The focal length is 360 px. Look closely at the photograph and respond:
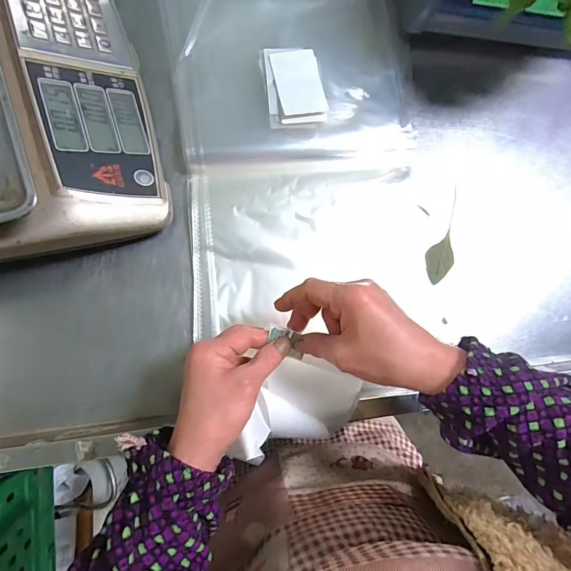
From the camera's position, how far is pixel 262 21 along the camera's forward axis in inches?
17.77

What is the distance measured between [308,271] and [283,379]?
132 mm

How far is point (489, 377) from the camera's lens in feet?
0.815

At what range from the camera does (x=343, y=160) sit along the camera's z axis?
44.4 cm

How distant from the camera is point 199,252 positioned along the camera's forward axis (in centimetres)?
41.3

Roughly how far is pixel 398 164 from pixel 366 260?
13.1cm

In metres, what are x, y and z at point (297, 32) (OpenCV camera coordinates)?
(0.015, -0.315, 0.453)

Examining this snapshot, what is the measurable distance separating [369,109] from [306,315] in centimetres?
29.0

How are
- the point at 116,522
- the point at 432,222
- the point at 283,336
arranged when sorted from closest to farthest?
the point at 116,522
the point at 283,336
the point at 432,222

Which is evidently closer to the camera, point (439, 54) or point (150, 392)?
point (150, 392)

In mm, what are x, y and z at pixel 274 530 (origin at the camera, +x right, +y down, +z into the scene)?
(-10, 236, 351)

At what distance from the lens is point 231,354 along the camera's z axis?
304mm

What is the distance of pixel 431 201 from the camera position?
46.3 centimetres

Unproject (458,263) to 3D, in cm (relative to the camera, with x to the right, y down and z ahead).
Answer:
(21.7, -2.7, 45.9)

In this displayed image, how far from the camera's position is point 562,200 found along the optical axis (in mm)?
492

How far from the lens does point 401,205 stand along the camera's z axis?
454 millimetres

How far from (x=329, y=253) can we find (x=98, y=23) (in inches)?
13.92

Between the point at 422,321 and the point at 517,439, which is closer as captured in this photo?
the point at 517,439

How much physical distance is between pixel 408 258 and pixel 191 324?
10.70 inches

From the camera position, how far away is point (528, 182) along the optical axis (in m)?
0.493

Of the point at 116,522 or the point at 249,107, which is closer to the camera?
the point at 116,522

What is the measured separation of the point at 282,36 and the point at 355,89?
112 mm

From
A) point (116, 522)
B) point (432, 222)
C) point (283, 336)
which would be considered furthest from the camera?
point (432, 222)
